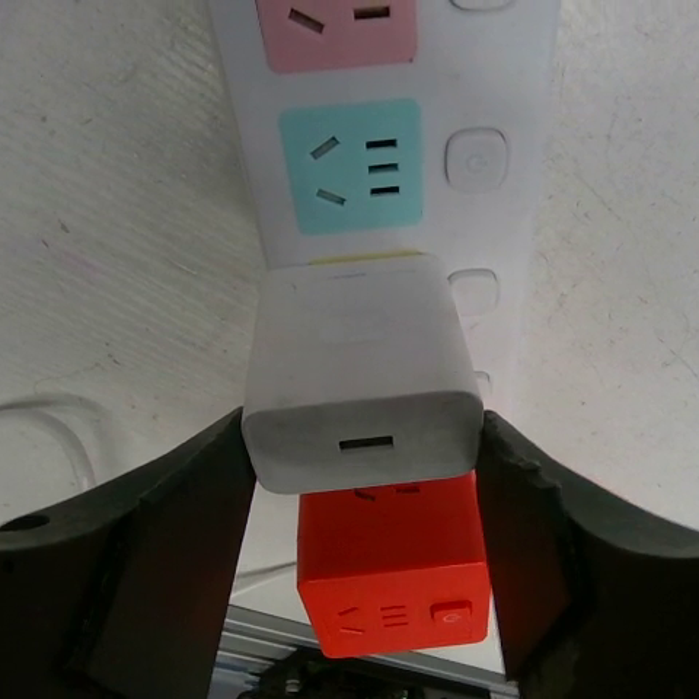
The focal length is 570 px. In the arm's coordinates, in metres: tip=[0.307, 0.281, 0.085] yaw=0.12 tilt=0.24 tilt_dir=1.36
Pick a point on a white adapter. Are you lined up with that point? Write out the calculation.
White adapter: pixel (363, 399)
Where the gripper would land: (366, 421)
Offset right in the image ~ 0.000 m
Offset up in the image ~ 0.022 m
Image right, in the arm's axes = (cos(yaw), sin(yaw)) = (cos(0.12), sin(0.12)) = (0.993, 0.120)
Image up, in the arm's axes = (-sin(yaw), cos(yaw)) = (-0.120, 0.993)
Move = offset right * image right + offset up * image up = 0.000 * (0.993, 0.120) + 0.022 * (-0.120, 0.993) = (-0.003, 0.022) m
Goal = tip + move = (0.307, 0.281) + (-0.003, 0.022) = (0.304, 0.303) m
Length of the move = sqrt((-0.003)**2 + 0.022**2) = 0.022 m
Lined up (within 0.02 m)? 0.022 >= 0.02, so no
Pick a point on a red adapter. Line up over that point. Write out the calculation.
Red adapter: pixel (392, 567)
Where the gripper would land: (366, 421)
Offset right in the image ~ 0.006 m
Offset up in the image ~ -0.047 m
Image right, in the arm's axes = (cos(yaw), sin(yaw)) = (cos(0.12), sin(0.12)) = (0.993, 0.120)
Image up, in the arm's axes = (-sin(yaw), cos(yaw)) = (-0.120, 0.993)
Move = offset right * image right + offset up * image up = 0.006 * (0.993, 0.120) + (-0.047) * (-0.120, 0.993) = (0.012, -0.046) m
Goal = tip + move = (0.307, 0.281) + (0.012, -0.046) = (0.319, 0.235) m
Length of the move = sqrt(0.012**2 + (-0.046)**2) = 0.048 m
Lined up before the move (within 0.02 m)? 0.048 >= 0.02, so no
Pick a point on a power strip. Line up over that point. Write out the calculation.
Power strip: pixel (392, 115)
Where the gripper would land: (366, 421)
Offset right in the image ~ 0.009 m
Offset up in the image ~ 0.067 m
Image right, in the arm's axes = (cos(yaw), sin(yaw)) = (cos(0.12), sin(0.12)) = (0.993, 0.120)
Image up, in the arm's axes = (-sin(yaw), cos(yaw)) = (-0.120, 0.993)
Move = offset right * image right + offset up * image up = 0.009 * (0.993, 0.120) + 0.067 * (-0.120, 0.993) = (0.001, 0.068) m
Goal = tip + move = (0.307, 0.281) + (0.001, 0.068) = (0.308, 0.349) m
Length of the move = sqrt(0.001**2 + 0.068**2) = 0.068 m
Lined up before the move (within 0.02 m)? 0.068 >= 0.02, so no
